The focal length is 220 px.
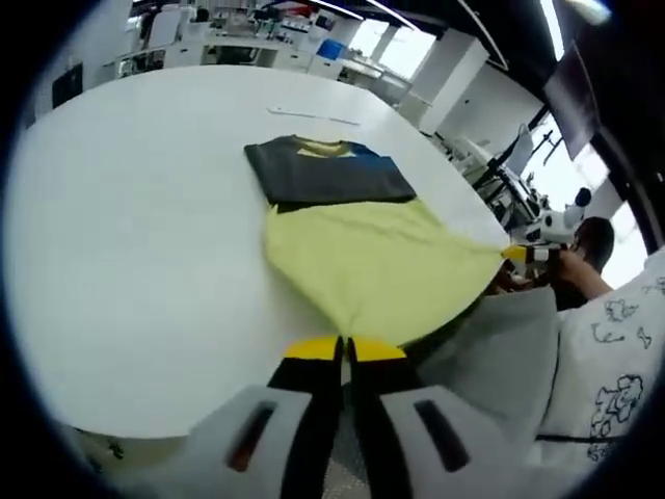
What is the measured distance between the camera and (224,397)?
0.471 feet

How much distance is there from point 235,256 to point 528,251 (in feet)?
1.573

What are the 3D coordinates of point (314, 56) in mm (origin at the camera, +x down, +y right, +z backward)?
(-2060, -308, -1744)

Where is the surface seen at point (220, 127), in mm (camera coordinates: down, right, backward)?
(-243, -254, -360)

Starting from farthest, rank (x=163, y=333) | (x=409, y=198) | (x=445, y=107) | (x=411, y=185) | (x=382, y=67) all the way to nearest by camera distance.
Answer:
(x=382, y=67) → (x=445, y=107) → (x=411, y=185) → (x=409, y=198) → (x=163, y=333)

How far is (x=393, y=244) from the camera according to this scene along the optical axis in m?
0.336

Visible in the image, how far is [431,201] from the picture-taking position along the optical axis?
50.8 cm

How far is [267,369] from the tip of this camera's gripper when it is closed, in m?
0.114

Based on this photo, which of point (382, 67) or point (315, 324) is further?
point (382, 67)

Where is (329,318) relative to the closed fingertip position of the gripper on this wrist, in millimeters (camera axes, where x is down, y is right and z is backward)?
(33, -11, -111)

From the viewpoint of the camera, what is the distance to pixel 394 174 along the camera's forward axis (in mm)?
474

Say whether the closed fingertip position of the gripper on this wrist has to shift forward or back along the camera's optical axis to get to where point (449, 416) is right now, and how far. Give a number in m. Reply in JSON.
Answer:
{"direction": "back", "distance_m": 0.078}

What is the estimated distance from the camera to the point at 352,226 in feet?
1.066

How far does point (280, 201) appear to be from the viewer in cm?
29.6

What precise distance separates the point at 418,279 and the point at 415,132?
0.835m

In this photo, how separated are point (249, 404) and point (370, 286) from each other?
0.742 ft

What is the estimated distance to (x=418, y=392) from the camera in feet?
0.199

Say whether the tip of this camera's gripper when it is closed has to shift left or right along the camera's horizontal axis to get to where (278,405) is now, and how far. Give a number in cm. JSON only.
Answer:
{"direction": "left", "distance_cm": 1.8}

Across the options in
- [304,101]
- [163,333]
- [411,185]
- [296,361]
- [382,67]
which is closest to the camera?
[296,361]

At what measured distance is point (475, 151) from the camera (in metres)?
1.897

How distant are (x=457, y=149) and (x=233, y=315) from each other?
347.9 centimetres

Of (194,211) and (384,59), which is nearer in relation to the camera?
(194,211)

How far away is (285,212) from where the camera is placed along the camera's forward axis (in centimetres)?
29.4

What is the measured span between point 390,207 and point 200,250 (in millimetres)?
316

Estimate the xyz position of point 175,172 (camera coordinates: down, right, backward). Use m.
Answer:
(-0.113, -0.263, -0.256)

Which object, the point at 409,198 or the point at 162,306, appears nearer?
the point at 162,306

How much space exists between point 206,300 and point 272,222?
131 mm
